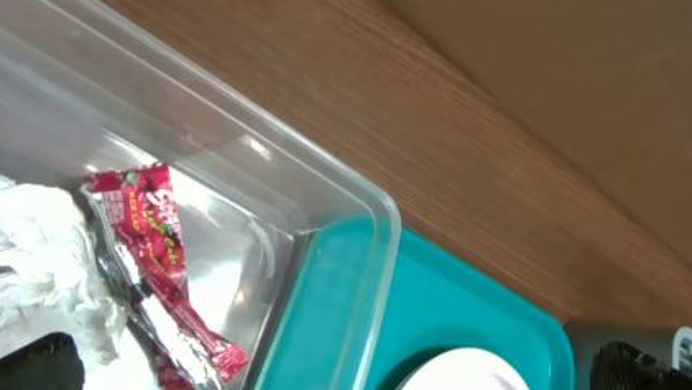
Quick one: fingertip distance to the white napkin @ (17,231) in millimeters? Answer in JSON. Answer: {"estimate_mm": 238}
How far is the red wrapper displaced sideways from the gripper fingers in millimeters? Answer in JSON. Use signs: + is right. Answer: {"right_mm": -113}
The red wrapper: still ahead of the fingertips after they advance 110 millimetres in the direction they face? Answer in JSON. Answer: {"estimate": true}
